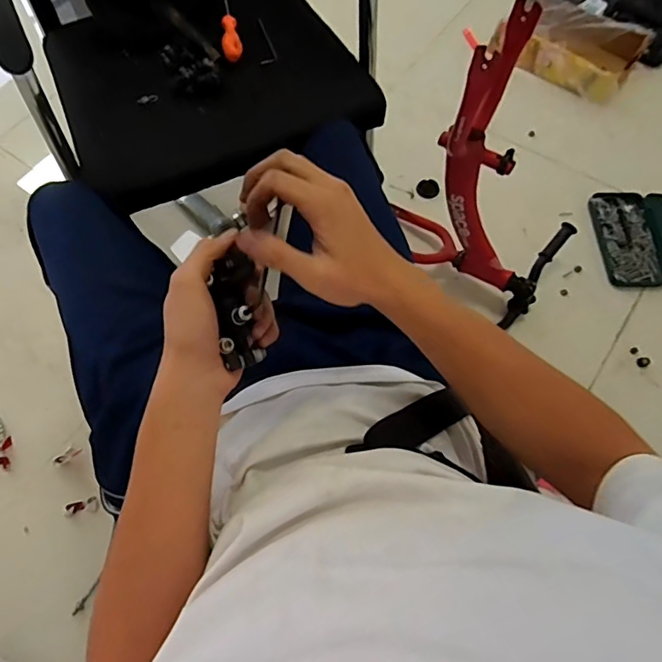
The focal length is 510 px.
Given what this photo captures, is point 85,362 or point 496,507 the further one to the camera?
point 85,362

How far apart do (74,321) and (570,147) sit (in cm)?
143.0

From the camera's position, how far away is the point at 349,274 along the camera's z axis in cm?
35.7

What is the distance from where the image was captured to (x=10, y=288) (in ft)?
3.467

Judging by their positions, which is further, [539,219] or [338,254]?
[539,219]

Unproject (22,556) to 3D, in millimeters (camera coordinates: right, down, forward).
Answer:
(-577, 420, 878)

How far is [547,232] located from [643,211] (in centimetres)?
21.1

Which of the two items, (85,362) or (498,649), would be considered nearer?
(498,649)

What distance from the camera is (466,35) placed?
1.492 meters

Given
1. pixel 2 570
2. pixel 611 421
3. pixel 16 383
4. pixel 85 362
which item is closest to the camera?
pixel 611 421

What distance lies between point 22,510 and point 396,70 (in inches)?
56.76

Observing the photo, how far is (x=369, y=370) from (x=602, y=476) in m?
0.195

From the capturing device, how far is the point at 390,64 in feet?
4.824

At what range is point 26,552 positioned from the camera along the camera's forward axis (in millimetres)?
881

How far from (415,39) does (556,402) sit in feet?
5.030

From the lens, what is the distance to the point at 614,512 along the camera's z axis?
34.1 centimetres

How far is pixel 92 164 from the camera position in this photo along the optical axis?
0.728m

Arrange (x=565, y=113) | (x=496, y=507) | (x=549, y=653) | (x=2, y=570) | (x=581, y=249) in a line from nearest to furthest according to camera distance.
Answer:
(x=549, y=653), (x=496, y=507), (x=2, y=570), (x=581, y=249), (x=565, y=113)

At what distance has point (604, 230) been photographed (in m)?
1.249

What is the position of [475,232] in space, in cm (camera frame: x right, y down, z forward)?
(28.4, -19.8, 106.3)

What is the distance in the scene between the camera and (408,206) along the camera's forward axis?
1.271m

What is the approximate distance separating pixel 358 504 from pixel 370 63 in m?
0.725

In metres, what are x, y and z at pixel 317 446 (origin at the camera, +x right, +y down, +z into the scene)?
(-0.012, 0.091, 0.398)
